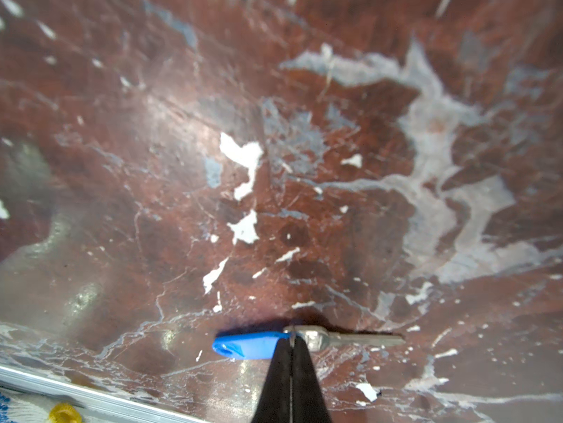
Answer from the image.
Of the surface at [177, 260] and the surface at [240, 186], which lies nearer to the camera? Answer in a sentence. The surface at [240, 186] is in front.
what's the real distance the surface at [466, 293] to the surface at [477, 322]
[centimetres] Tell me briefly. About 2 centimeters.
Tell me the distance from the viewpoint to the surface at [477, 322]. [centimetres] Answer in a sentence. I'd estimate 9 centimeters.
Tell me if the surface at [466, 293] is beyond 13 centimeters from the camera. No
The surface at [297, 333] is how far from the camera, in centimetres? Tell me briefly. Close to 10 centimeters.
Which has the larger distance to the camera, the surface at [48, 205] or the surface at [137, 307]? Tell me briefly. The surface at [137, 307], by depth.
